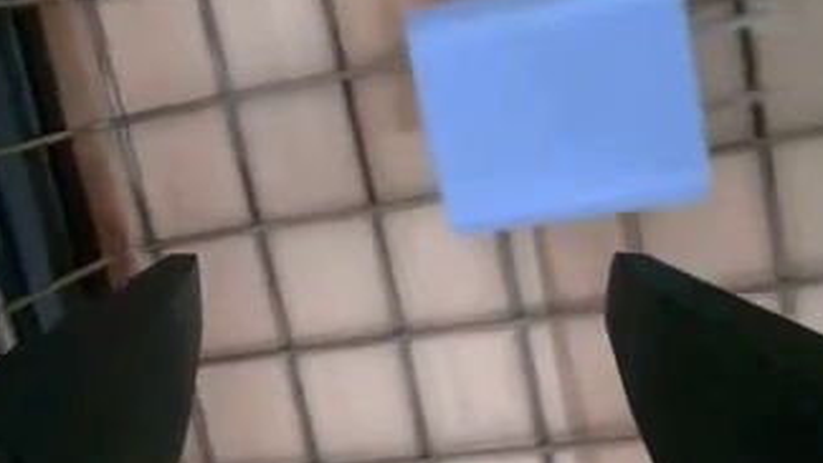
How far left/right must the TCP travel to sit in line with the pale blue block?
Roughly 1.0 inches to the right for the pale blue block.
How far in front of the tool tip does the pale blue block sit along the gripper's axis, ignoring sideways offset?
Around 1.4 inches to go.
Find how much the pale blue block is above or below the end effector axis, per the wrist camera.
Approximately 0.9 inches up.
